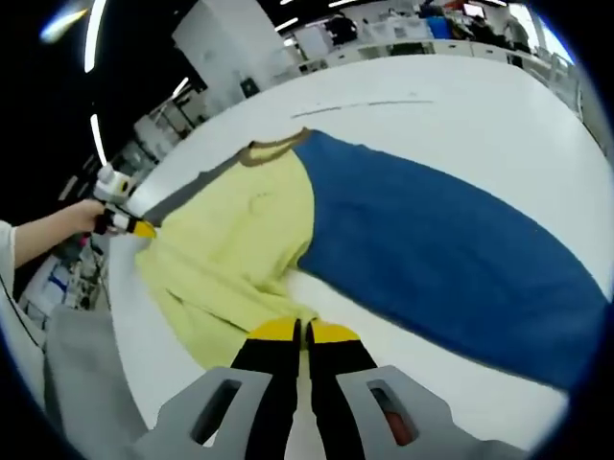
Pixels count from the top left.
Operator: If you measured from the camera, would pixel <164, 114> or the blue sleeve @ <451, 249> be closer?
Robot: The blue sleeve @ <451, 249>.
Operator: Depth to pixel <235, 185>, please. (in feet)
Robot: 0.9 feet.
Operator: What's the depth of pixel <232, 77> in this frame in feet?
Robot: 7.1 feet.
Operator: Q: distance between pixel <164, 114> and the blue sleeve @ <451, 249> in feet?
Robot: 20.9 feet.
Operator: Work out how much farther pixel <188, 93> lies from the camera than pixel <219, 84> does. (in feet)
Robot: 4.5 feet.
Operator: I want to know how far pixel <263, 140> is from the camera. (in feet)
Robot: 1.2 feet.
